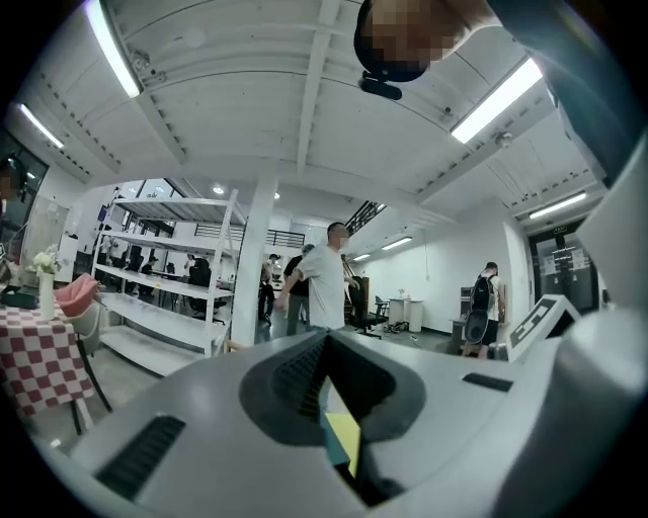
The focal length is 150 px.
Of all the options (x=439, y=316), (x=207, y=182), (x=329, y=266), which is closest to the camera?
(x=329, y=266)

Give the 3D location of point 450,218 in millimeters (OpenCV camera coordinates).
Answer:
(2451, -779, 2461)

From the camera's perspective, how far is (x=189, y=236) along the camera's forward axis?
5057mm

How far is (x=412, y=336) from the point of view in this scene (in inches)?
104.53

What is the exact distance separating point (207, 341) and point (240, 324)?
0.49 meters

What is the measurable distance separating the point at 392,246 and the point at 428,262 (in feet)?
3.63

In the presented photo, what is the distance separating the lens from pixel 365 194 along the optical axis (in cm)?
213.1

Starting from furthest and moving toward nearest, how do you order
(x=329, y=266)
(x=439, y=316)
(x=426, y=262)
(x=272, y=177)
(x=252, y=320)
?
(x=426, y=262), (x=439, y=316), (x=272, y=177), (x=252, y=320), (x=329, y=266)

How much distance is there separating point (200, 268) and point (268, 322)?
1.79m

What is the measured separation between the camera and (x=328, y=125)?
134.6 cm

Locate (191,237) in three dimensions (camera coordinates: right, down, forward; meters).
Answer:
(-5.520, -0.841, 5.101)

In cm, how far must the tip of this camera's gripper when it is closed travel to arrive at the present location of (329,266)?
121.8

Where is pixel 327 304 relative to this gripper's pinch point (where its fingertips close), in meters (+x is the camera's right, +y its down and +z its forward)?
(0.011, 0.355, 1.191)

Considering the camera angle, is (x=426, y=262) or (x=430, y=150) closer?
(x=430, y=150)

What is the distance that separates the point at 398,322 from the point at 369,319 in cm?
171.8

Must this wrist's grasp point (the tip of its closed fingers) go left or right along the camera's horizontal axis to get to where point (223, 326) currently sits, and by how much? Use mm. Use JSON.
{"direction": "left", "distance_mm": 1134}

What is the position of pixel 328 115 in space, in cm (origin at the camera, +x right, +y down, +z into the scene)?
(3.3, -144.9, 122.2)

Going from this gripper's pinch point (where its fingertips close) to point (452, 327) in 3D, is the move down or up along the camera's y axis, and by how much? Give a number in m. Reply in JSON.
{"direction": "down", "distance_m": 1.383}

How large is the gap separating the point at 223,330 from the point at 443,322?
388.1 cm

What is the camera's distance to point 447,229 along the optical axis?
2.88 meters

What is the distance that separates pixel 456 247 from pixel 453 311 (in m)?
1.33

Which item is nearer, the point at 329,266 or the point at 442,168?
the point at 329,266

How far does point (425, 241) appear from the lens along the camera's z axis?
3.45 meters

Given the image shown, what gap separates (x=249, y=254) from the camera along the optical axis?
1597mm

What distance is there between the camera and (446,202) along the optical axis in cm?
230.3

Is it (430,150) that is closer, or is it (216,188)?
(430,150)

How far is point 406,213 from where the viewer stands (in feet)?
9.54
